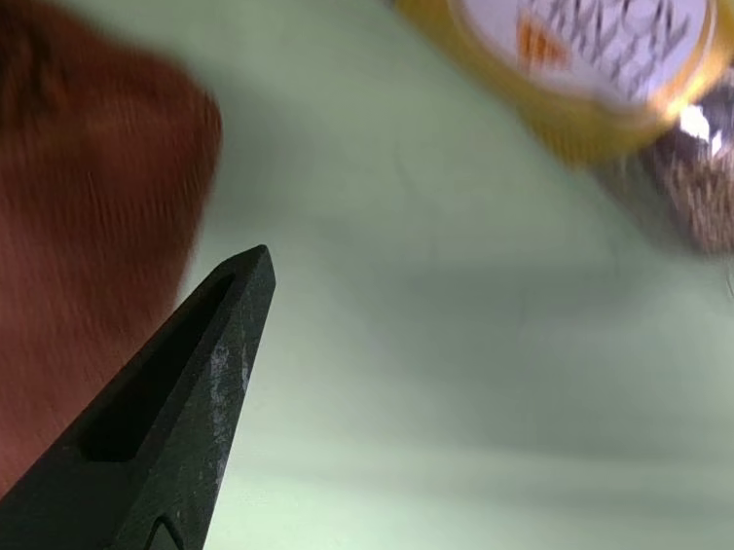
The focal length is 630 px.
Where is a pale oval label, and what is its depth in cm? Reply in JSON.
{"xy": [585, 12], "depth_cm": 8.4}
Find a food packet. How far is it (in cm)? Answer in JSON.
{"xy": [672, 99], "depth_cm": 8.8}
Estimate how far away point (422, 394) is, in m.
0.164
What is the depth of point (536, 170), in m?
0.132
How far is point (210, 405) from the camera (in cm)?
8.8
